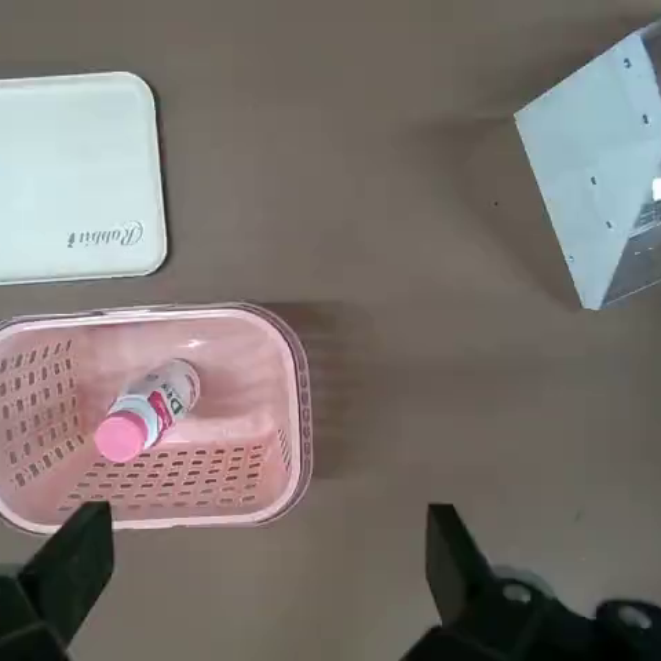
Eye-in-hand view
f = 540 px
Q1. Q: distance between the bottle @ column 143, row 412 and the pink cap @ column 120, row 437 in inches?
A1. 1.2 inches

Q2. What's the grasp width for the pink cap @ column 120, row 437 in inches?
A2. 1.7 inches

Q3. Please report the distance between the lens and the pink basket @ column 43, row 378. [inches]
A3. 21.8 inches

Q4. distance camera the pink cap @ column 120, row 437
[inches]
A4. 17.0 inches

Q5. Report the depth value at the bottle @ column 143, row 412. [inches]
A5. 17.9 inches

